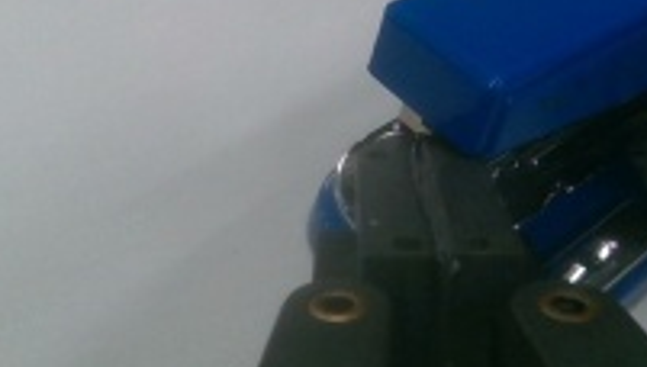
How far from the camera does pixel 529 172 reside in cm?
10.9

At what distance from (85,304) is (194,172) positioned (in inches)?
1.46

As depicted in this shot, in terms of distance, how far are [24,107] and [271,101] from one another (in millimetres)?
60

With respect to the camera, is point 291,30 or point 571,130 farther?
point 291,30

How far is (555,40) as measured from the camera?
0.291ft

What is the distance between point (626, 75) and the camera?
0.10 metres

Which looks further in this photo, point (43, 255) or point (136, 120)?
point (136, 120)

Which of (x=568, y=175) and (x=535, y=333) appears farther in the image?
(x=568, y=175)

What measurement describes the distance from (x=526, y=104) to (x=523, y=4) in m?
0.02

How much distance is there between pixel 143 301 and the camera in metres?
0.14

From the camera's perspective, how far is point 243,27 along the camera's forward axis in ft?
0.62

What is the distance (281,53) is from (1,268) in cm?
8.4

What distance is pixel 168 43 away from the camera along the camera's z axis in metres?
0.18

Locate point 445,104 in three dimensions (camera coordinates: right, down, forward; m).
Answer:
(0.016, -0.010, 0.089)

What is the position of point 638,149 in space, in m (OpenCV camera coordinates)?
(0.057, -0.006, 0.123)

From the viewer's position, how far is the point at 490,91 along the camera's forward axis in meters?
0.08

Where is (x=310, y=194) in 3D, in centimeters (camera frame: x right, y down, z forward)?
(-0.3, 0.2, 15.2)

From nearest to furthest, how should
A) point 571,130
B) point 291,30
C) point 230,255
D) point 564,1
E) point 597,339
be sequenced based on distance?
point 597,339 → point 564,1 → point 571,130 → point 230,255 → point 291,30

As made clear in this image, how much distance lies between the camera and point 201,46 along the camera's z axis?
18.4 centimetres

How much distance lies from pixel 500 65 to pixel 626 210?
58 millimetres

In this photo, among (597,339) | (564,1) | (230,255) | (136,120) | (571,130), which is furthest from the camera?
(136,120)

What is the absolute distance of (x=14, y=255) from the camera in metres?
0.14
